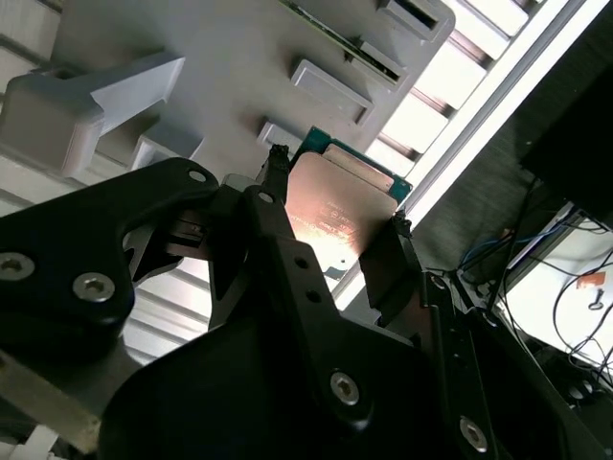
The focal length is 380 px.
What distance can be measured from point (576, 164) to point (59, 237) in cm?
121.6

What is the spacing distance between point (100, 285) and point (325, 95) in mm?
221

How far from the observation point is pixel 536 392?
0.288 ft

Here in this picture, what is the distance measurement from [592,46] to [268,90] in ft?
3.808

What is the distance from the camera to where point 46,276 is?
6.1 cm

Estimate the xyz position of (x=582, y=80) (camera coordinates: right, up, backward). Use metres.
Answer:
(0.781, 0.414, -1.055)

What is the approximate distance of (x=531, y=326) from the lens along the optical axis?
137.0cm

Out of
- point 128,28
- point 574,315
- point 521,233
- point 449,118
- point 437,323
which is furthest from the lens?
point 574,315

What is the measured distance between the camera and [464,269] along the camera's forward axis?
4.105 feet

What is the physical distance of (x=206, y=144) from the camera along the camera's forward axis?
0.281 meters

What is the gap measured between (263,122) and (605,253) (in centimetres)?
137.1

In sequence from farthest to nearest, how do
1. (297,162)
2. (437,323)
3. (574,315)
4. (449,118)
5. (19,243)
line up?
1. (574,315)
2. (449,118)
3. (297,162)
4. (437,323)
5. (19,243)

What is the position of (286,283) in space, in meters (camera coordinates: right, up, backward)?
(-0.004, -0.011, -0.077)

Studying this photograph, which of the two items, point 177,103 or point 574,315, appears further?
point 574,315

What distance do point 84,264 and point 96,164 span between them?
10.51 inches

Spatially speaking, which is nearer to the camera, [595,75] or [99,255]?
[99,255]

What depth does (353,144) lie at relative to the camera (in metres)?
0.281

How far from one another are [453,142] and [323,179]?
0.194m

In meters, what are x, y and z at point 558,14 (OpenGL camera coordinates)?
(0.167, 0.140, -0.247)

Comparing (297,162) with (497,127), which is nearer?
(297,162)

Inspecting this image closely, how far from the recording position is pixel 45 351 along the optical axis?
5.8 cm

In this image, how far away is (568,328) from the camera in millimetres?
1377

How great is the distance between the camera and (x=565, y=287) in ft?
4.187
